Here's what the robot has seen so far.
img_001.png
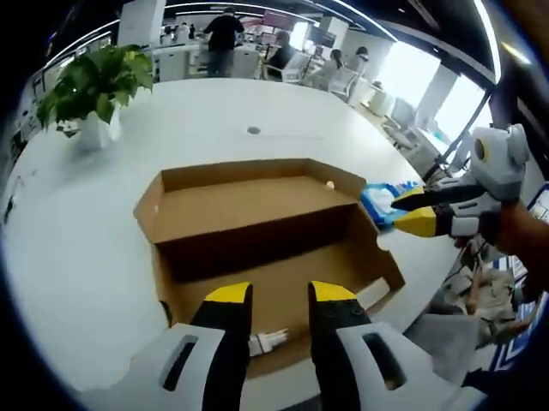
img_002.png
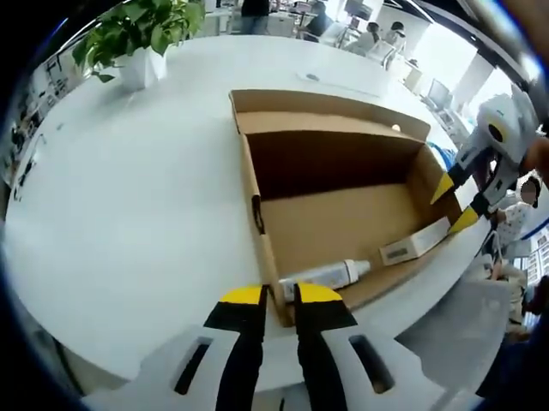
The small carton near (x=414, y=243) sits 159 millimetres from the camera.
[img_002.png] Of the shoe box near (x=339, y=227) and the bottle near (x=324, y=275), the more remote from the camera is the shoe box.
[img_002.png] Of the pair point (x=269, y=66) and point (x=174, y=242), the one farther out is point (x=269, y=66).
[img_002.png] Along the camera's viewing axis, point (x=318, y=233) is 211 millimetres out.
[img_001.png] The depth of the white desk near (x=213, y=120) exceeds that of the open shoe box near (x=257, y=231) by 261 millimetres.
